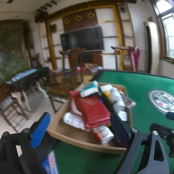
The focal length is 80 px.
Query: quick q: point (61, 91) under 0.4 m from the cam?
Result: no
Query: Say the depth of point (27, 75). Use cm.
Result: Approximately 123.1 cm.
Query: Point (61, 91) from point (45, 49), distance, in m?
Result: Around 2.322 m.
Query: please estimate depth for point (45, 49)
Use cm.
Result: Approximately 250.8 cm.
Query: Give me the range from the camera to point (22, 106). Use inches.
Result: I'd estimate 62.5 in.
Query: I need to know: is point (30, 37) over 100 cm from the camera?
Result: yes
